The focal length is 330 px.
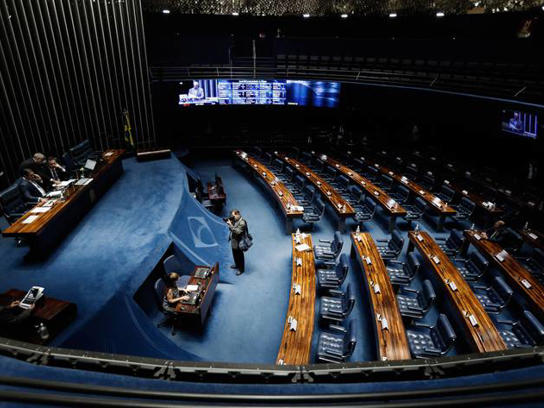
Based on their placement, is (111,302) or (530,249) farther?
(530,249)

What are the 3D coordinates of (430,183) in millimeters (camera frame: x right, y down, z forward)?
(5386, -696, 11297)

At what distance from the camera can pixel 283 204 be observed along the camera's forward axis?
9.48m

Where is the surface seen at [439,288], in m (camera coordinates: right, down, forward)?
(3.39, 1.71, 6.73)

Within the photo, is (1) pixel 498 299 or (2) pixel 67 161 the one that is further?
(2) pixel 67 161

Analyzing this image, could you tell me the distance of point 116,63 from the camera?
11146 mm

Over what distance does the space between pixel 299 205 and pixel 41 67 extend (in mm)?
8433

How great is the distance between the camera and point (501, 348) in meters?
4.69

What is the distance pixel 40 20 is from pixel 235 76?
22.5 ft

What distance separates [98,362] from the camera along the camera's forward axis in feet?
8.42

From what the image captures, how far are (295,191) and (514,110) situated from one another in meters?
6.98

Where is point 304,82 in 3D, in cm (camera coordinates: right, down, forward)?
(144, -538, 1462)

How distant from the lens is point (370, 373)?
8.51 ft

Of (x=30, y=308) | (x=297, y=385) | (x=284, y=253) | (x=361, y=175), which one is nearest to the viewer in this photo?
(x=297, y=385)

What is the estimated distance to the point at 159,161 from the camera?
37.7ft

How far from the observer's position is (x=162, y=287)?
589 centimetres

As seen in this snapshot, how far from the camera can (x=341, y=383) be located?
2553 millimetres

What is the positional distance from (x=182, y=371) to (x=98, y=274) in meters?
4.08

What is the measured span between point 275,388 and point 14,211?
7.13 metres

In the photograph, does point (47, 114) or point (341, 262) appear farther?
point (47, 114)

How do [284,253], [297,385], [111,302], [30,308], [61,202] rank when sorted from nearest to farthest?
[297,385]
[30,308]
[111,302]
[61,202]
[284,253]

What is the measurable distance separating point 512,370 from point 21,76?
11788 mm

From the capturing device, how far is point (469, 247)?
8.75 m
